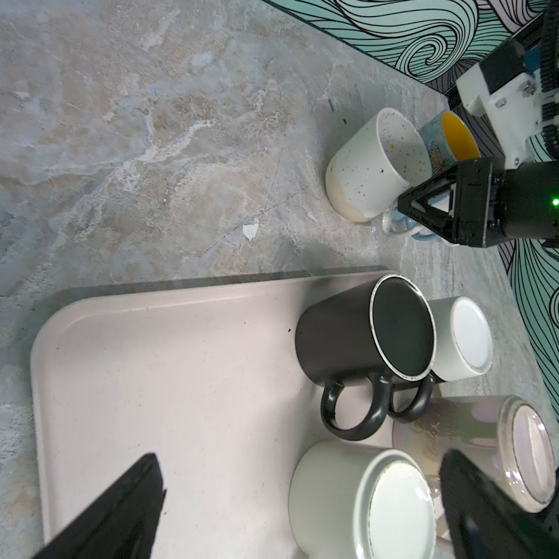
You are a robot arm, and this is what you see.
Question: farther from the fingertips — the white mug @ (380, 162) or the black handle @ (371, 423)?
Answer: The white mug.

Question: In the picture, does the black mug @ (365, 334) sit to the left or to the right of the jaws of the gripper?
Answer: Right.

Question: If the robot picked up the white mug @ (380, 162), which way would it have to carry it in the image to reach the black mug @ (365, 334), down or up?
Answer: Down.

